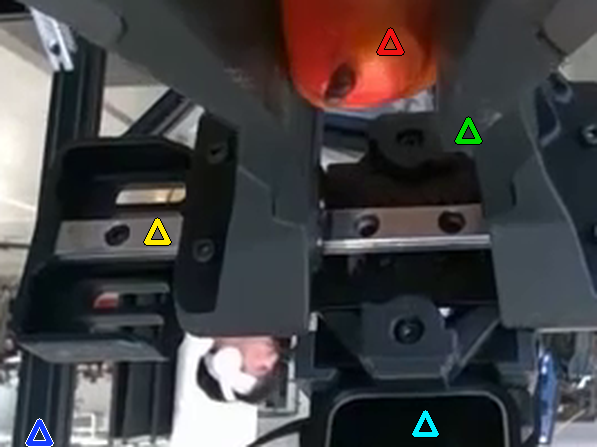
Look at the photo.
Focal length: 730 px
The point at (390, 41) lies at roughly 0.092 metres from the camera.
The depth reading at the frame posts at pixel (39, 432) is 0.638 metres.
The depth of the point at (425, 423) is 0.168 metres.
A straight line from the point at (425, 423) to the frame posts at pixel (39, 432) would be 0.542 metres long.
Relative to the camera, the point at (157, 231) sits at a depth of 0.183 metres.
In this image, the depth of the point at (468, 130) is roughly 0.098 metres.
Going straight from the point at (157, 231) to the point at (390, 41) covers 0.105 metres.
